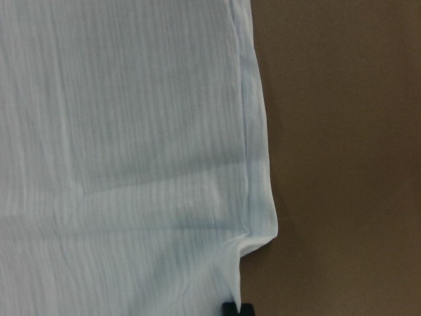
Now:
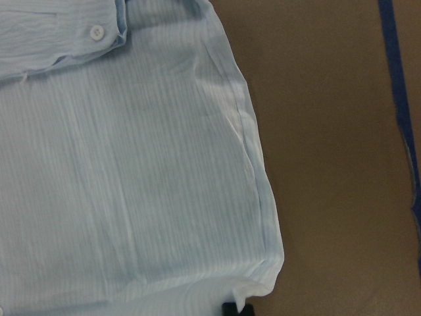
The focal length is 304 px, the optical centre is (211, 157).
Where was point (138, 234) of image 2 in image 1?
[76, 127]
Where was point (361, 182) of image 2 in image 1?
[373, 71]
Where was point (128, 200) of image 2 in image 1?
[66, 80]
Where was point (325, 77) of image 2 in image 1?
out of view
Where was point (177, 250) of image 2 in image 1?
[128, 150]
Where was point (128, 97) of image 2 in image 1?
out of view
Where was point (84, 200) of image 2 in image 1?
[5, 77]
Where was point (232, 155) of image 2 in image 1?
[212, 24]
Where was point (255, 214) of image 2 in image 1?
[235, 105]
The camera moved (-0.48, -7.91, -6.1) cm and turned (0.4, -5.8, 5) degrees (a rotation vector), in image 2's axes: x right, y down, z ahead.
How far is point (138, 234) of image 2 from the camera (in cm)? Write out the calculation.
Same point in image 1: (76, 127)
Lens distortion: small
Corrected for the turn = (76, 127) rotated by (-0.4, 5.8, -5) degrees = (110, 140)
Disparity in y = 140 − 234 = -94 px
Pixels from centre = 140 − 157 = -17 px
Depth = (focal length × move down − pixels from centre × move ahead) ÷ disparity = (304 × (-7.91) − (-17) × (-6.1)) ÷ (-94) = (-2404.64 − 103.7) ÷ (-94) = -2508.34 ÷ (-94) = 26.7 cm
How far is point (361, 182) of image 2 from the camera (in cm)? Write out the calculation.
Same point in image 1: (373, 71)
Lens distortion: small
Corrected for the turn = (373, 71) rotated by (-0.4, 5.8, -5) degrees = (406, 52)
Disparity in y = 52 − 182 = -130 px
Pixels from centre = 52 − 157 = -105 px
Depth = (focal length × move down − pixels from centre × move ahead) ÷ disparity = (304 × (-7.91) − (-105) × (-6.1)) ÷ (-130) = (-2404.64 − 640.5) ÷ (-130) = -3045.14 ÷ (-130) = 23.4 cm
